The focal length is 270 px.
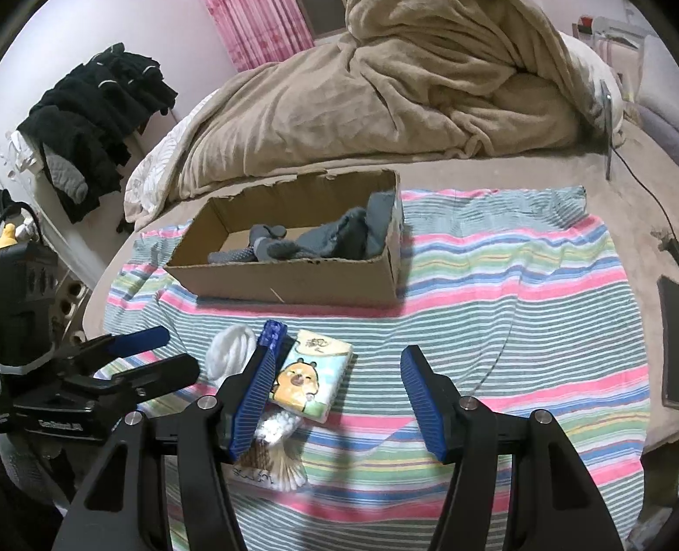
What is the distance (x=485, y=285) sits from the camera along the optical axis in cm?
20.1

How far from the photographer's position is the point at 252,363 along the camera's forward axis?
0.331 ft

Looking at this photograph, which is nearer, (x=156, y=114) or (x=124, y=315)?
(x=124, y=315)

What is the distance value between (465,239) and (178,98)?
2.474 m

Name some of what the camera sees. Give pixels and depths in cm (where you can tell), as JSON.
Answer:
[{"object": "dark phone", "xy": [675, 338]}, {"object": "tissue pack", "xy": [307, 377], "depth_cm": 18.4}, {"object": "striped towel", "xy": [493, 299], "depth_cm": 19.0}, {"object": "open cardboard box", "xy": [297, 282], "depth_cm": 22.6}, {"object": "tan blanket", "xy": [407, 103], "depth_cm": 36.5}]

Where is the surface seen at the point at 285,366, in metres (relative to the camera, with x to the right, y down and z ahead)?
(-0.041, 0.069, 0.191)

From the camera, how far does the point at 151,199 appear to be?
65.3 cm

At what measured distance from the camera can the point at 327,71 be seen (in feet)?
1.456

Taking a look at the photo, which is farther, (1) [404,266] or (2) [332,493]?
(1) [404,266]

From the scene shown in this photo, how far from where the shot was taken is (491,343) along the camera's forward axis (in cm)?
17.1

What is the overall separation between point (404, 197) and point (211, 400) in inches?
11.98

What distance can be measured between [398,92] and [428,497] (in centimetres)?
51.2

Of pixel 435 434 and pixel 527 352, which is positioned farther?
pixel 527 352

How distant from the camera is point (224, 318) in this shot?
275 mm

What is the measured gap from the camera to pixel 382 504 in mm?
124

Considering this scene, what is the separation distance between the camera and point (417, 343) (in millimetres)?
197

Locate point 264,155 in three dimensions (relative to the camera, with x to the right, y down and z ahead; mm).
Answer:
(-151, -245, 495)
